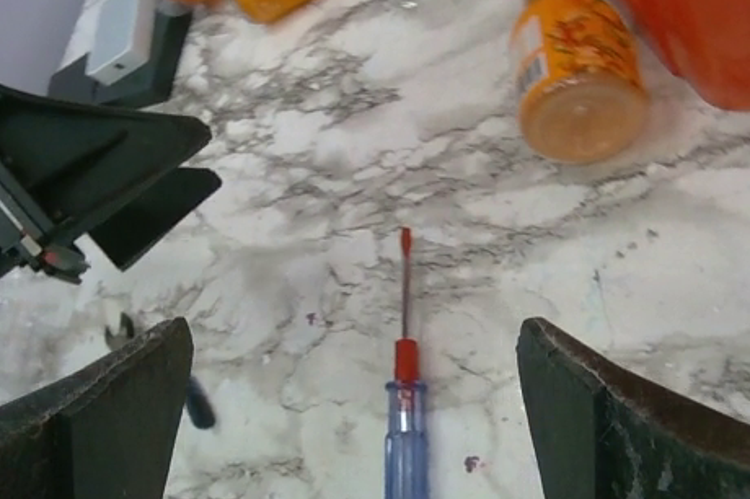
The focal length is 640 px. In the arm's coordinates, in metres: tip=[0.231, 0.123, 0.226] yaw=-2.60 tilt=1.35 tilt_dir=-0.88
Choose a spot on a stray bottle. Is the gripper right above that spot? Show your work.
Stray bottle: pixel (573, 49)
Going straight down, the gripper lands at: (605, 445)
Gap right in the image ≈ 0.032 m (measured in the arm's xy plane; from this camera angle, the point appears left of the landing spot)
Gap up in the image ≈ 0.178 m
Image right, in the arm's axes = (cos(yaw), sin(yaw)) = (cos(-2.60), sin(-2.60)) = (-0.857, -0.516)
Image up, in the arm's axes = (-sin(yaw), cos(yaw)) = (0.516, -0.857)
Move = gap right × image right + gap up × image up = 0.032 × (-0.857, -0.516) + 0.178 × (0.516, -0.857) = (0.064, -0.169) m
Target = tip + move = (0.231, 0.123) + (0.064, -0.169) = (0.295, -0.046) m
Length of the move = √(0.064² + (-0.169)²) = 0.181 m
Lined up (within 0.02 m)? 0.181 ≥ 0.02, so no
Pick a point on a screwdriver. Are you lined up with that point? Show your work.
Screwdriver: pixel (406, 434)
Going straight down, the gripper lands at: (605, 445)
Gap right in the image ≈ -0.102 m
Gap up in the image ≈ 0.013 m
Image right, in the arm's axes = (cos(yaw), sin(yaw)) = (cos(-2.60), sin(-2.60)) = (-0.857, -0.516)
Image up, in the arm's axes = (-sin(yaw), cos(yaw)) = (0.516, -0.857)
Move = gap right × image right + gap up × image up = -0.102 × (-0.857, -0.516) + 0.013 × (0.516, -0.857) = (0.094, 0.041) m
Target = tip + move = (0.231, 0.123) + (0.094, 0.041) = (0.325, 0.164) m
Length of the move = √(0.094² + 0.041²) = 0.103 m
Lined up (within 0.02 m)? 0.103 ≥ 0.02, so no
